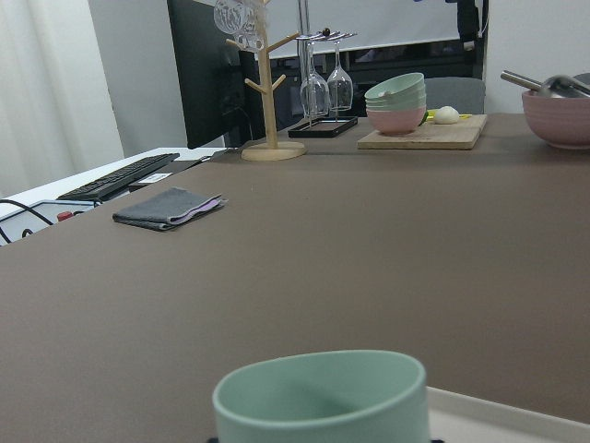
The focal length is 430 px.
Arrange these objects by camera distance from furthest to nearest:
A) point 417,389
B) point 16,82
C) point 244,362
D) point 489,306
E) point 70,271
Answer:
point 16,82
point 70,271
point 489,306
point 244,362
point 417,389

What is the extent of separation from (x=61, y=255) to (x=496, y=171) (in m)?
0.655

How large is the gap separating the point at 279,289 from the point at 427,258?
155 millimetres

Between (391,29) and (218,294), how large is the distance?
2.230 meters

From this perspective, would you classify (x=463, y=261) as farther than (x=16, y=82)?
No

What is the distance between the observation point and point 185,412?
27.6 centimetres

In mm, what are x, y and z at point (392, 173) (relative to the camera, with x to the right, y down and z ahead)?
(167, -86, 739)

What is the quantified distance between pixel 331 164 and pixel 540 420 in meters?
0.650

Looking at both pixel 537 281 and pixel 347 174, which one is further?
pixel 347 174

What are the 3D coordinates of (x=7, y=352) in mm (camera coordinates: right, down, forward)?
(-239, 106, 355)

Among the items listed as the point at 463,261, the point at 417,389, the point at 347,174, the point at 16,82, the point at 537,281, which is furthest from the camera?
the point at 16,82

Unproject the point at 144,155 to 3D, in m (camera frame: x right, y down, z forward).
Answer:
(-0.572, -0.259, 1.623)

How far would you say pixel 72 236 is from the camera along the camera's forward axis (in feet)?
1.973

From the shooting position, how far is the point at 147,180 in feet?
3.306

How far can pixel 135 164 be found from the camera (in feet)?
4.605

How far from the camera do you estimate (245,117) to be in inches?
50.89

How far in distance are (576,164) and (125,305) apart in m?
0.697

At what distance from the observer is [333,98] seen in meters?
1.201

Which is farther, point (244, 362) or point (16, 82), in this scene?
point (16, 82)

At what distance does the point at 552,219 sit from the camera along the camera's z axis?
0.500 meters

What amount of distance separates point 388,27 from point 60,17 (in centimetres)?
167.3

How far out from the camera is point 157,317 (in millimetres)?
385

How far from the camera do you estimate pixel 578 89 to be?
0.765 m
